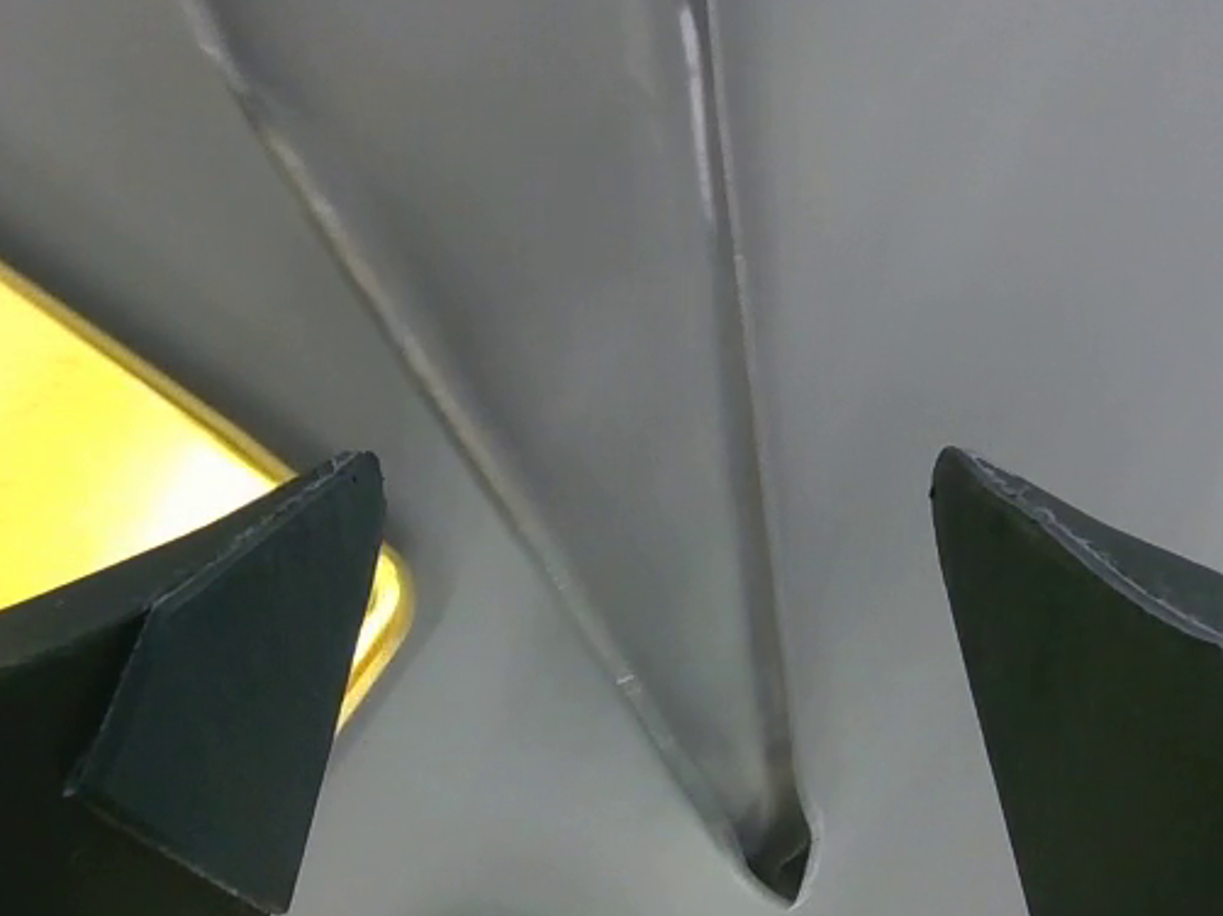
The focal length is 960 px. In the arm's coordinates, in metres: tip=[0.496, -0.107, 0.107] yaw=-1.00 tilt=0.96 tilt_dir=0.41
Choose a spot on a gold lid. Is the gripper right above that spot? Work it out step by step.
Gold lid: at (28, 400)
Going straight down, the gripper lands at: (579, 455)
Offset right in the picture ≈ -0.124 m
Offset up in the picture ≈ 0.012 m
Picture right, in the arm's axes = (cos(yaw), sin(yaw)) = (cos(-1.00), sin(-1.00)) = (0.540, -0.841)
Picture up, in the arm's axes = (-sin(yaw), cos(yaw)) = (0.841, 0.540)
Move = offset right × picture right + offset up × picture up = -0.124 × (0.540, -0.841) + 0.012 × (0.841, 0.540) = (-0.057, 0.111) m
Goal = tip + move = (0.496, -0.107) + (-0.057, 0.111) = (0.439, 0.004) m
Length of the move = √((-0.057)² + 0.111²) = 0.125 m
Lined up (within 0.02 m)? 0.125 ≥ 0.02, so no
